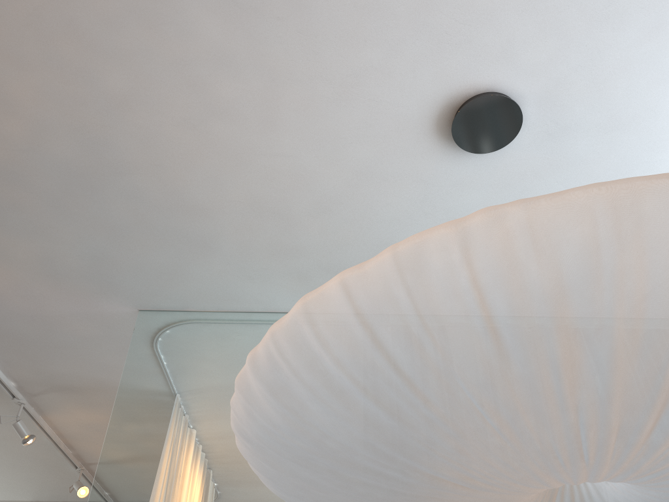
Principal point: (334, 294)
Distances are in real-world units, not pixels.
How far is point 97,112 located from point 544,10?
1.48 m

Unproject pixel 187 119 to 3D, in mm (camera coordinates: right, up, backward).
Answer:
(-511, 607, -2011)

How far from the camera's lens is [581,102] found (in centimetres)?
195

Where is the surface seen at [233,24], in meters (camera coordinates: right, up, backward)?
(-0.30, 0.81, -1.74)

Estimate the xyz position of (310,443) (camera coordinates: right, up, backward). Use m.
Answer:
(-0.04, -0.27, -1.04)

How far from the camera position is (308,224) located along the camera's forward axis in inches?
95.0

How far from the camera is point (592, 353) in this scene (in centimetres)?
78

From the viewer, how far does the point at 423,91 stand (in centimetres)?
192

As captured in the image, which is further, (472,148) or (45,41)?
(472,148)

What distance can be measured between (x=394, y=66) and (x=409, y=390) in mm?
1314

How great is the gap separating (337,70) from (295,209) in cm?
64

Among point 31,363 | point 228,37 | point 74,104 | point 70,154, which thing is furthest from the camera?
point 31,363

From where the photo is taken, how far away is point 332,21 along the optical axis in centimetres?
173

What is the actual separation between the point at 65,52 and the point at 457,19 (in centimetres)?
122

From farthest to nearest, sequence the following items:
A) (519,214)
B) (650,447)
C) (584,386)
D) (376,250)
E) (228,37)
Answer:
(376,250) → (228,37) → (650,447) → (584,386) → (519,214)

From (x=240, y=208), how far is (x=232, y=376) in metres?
0.80

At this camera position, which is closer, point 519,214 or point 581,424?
point 519,214

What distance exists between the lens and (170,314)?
288 cm

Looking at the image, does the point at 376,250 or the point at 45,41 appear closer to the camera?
the point at 45,41

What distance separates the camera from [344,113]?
6.52ft

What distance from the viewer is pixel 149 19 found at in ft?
5.69

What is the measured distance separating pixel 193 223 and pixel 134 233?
0.27 metres

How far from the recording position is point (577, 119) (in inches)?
78.7
